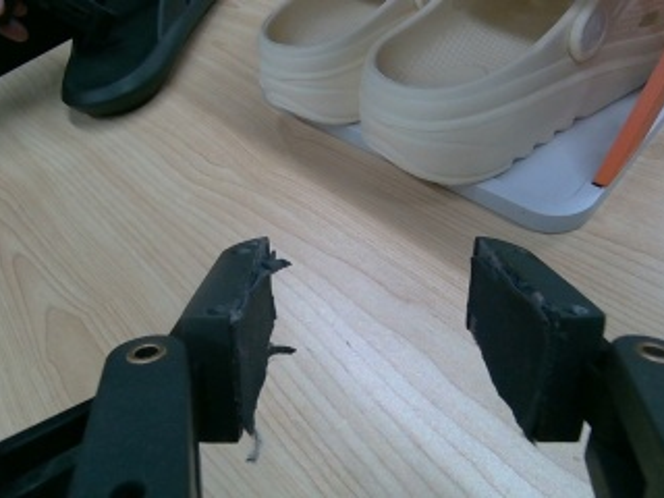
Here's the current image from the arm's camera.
sensor-to-surface at (594, 297) distance: 19.4 centimetres
the surface at (7, 279) distance from viewpoint: 26.7 centimetres
dist the surface at (7, 279) to the surface at (480, 183): 27.6 centimetres
more remote of the surface at (32, 175) and the surface at (67, 440): the surface at (32, 175)
the surface at (204, 108) farther than the surface at (559, 67) by: 13.4 centimetres
the surface at (480, 183) z-depth: 22.8 centimetres
the surface at (32, 175) → the surface at (559, 67) length: 34.7 centimetres
